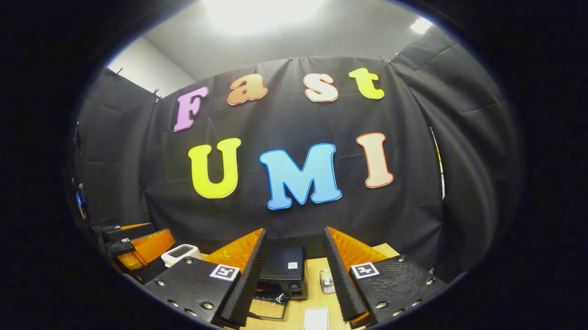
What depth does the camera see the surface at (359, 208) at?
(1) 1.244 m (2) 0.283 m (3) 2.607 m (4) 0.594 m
(4)
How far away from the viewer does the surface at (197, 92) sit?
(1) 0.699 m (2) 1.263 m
(1)
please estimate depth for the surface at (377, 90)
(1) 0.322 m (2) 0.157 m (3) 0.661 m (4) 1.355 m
(3)
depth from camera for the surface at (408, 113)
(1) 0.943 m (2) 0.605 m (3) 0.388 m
(2)
